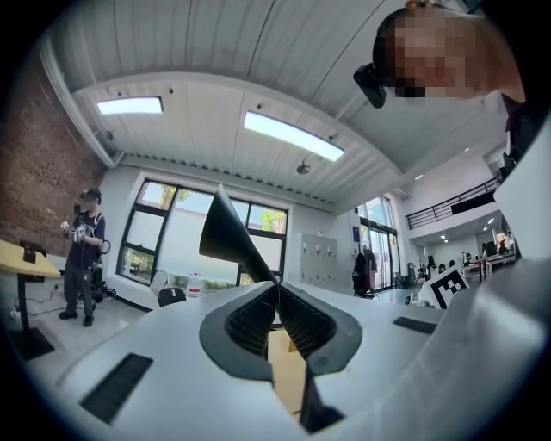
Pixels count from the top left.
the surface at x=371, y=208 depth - 4549 mm.
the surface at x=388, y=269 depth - 4114 mm.
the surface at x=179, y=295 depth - 1172 mm.
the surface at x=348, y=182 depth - 2384 mm.
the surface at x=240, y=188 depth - 2616 mm.
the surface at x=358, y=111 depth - 1111 mm.
